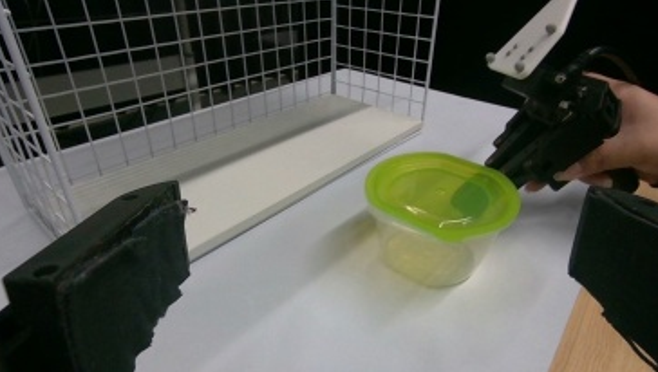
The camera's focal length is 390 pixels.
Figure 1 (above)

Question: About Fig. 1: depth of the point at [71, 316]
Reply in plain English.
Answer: Its depth is about 5.6 centimetres.

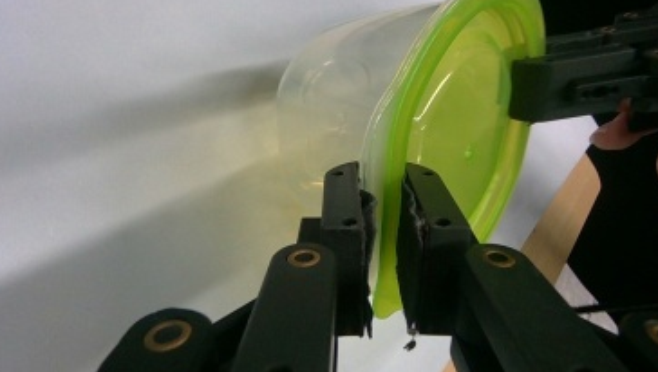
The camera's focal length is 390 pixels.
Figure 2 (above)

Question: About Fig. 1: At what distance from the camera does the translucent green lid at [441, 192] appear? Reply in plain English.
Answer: Maybe 29.0 centimetres.

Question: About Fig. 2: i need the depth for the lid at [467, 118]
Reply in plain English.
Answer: Estimated at 15.3 centimetres.

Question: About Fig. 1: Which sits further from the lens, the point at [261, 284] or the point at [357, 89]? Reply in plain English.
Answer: The point at [357, 89] is further away.

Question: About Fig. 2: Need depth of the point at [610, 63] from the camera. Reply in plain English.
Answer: The camera is 14.5 centimetres from the point at [610, 63].

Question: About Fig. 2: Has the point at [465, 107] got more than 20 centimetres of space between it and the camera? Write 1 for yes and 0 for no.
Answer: 0

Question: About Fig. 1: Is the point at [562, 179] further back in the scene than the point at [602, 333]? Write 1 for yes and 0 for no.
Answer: 1

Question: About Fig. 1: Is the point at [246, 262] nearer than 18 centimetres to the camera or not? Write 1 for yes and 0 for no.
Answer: 0

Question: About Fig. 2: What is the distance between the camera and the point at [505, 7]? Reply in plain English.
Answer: The camera is 12.4 centimetres from the point at [505, 7].

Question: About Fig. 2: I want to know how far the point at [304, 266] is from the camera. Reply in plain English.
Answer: Its depth is about 6.8 centimetres.

